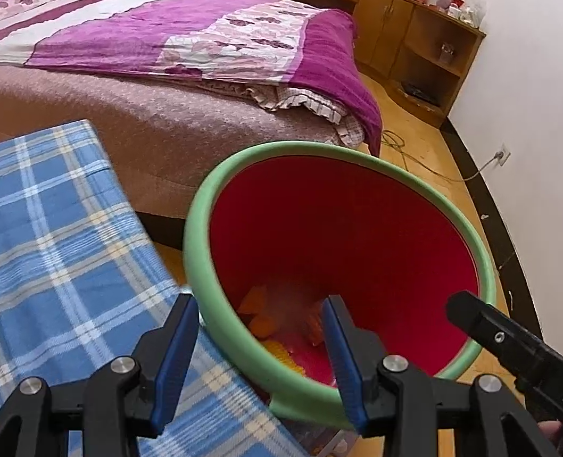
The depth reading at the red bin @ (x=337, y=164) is 12.6 inches.
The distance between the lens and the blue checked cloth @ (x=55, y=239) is 8.0 inches.
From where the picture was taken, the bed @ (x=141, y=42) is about 24.0 inches away.
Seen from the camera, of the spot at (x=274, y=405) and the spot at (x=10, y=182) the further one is the spot at (x=10, y=182).
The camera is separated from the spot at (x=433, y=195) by 11.6 inches.
